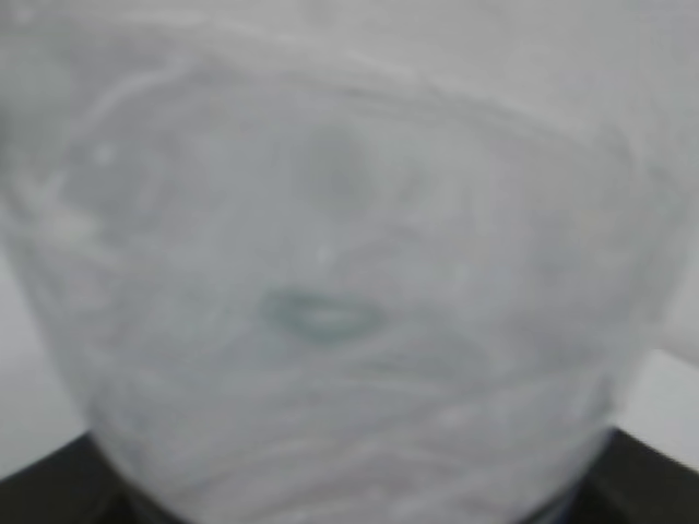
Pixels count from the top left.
Give me the depth of point 654,425.

About 347 millimetres from the camera.

Would you say point 647,414 sits under 890 millimetres away from the camera? Yes or no?

yes

Report the depth value at point 683,318.

That's 402 millimetres.

Depth estimate for point 649,381, please.

382 millimetres or so.

